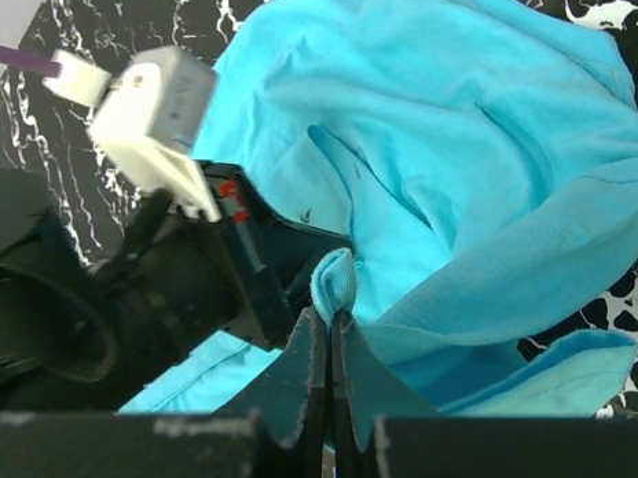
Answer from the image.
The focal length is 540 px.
Question: Seen from the camera, which is farther off, point <450, 2> or point <605, 11>?
[a] point <450, 2> [b] point <605, 11>
Answer: a

Question: Need to know the nearer one: the turquoise t-shirt at <468, 151> or point <179, 242>.
[a] point <179, 242> [b] the turquoise t-shirt at <468, 151>
Answer: a

Question: How long would a straight line from point <179, 242> to point <605, 261> be?
[a] 20 cm [b] 13 cm [c] 9 cm [d] 31 cm
Answer: a

